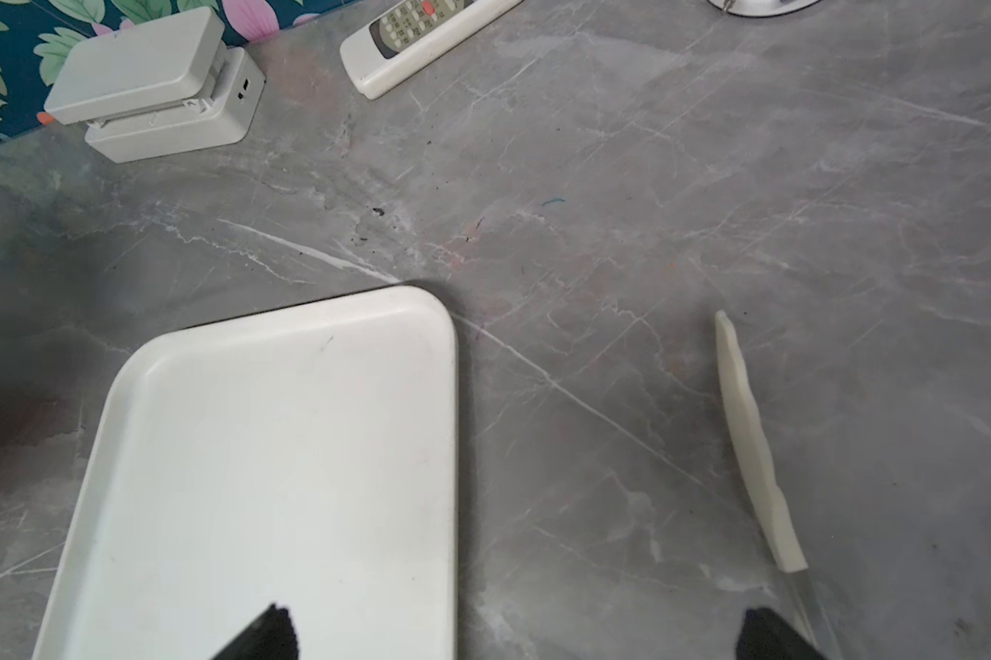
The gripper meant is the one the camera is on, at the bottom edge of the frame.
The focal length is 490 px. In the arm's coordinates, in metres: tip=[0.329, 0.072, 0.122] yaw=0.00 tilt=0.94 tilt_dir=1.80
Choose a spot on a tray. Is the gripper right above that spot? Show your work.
Tray: pixel (277, 463)
Going straight down, the gripper lands at: (594, 616)
Error right in the image ≈ -0.158 m
Error up in the image ≈ 0.067 m
Image right, in the arm's axes = (cos(yaw), sin(yaw)) = (cos(0.00), sin(0.00)) = (1.000, 0.000)
Image up, in the arm's axes = (-sin(yaw), cos(yaw)) = (0.000, 1.000)
Move = error right * image right + error up * image up = -0.158 * (1.000, 0.000) + 0.067 * (0.000, 1.000) = (-0.158, 0.067) m
Target = tip + move = (0.329, 0.072) + (-0.158, 0.067) = (0.171, 0.139) m
Length of the move = sqrt((-0.158)^2 + 0.067^2) = 0.172 m
Lined up (within 0.02 m)? 0.172 >= 0.02, so no
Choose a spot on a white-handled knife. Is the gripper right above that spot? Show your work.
White-handled knife: pixel (756, 448)
Going straight down, the gripper lands at: (594, 616)
Error right in the image ≈ 0.066 m
Error up in the image ≈ 0.052 m
Image right, in the arm's axes = (cos(yaw), sin(yaw)) = (cos(0.00), sin(0.00)) = (1.000, 0.000)
Image up, in the arm's axes = (-sin(yaw), cos(yaw)) = (0.000, 1.000)
Move = error right * image right + error up * image up = 0.066 * (1.000, 0.000) + 0.052 * (0.000, 1.000) = (0.066, 0.052) m
Target = tip + move = (0.329, 0.072) + (0.066, 0.052) = (0.395, 0.124) m
Length of the move = sqrt(0.066^2 + 0.052^2) = 0.084 m
Lined up (within 0.02 m)? 0.084 >= 0.02, so no
